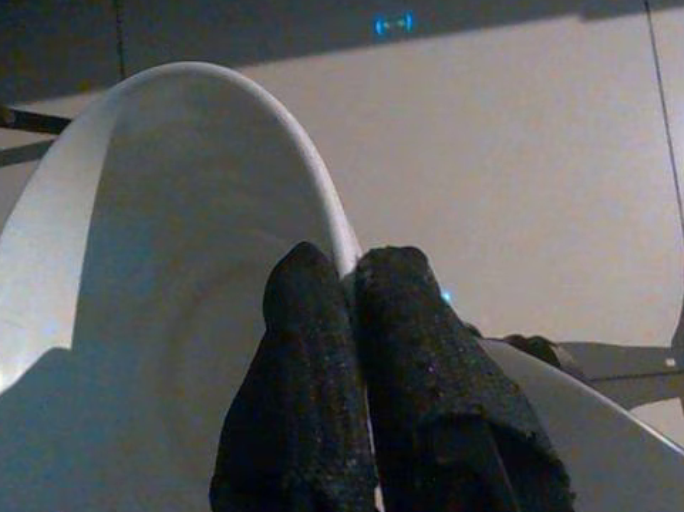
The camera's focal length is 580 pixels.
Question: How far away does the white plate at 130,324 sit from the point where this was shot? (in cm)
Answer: I'd say 20.8 centimeters.

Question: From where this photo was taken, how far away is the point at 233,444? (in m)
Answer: 0.064 meters from the camera.

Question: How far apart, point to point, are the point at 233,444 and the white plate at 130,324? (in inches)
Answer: About 6.2 inches.

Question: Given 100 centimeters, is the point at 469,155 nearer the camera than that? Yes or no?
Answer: Yes.

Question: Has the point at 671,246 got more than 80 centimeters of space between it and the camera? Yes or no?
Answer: No.

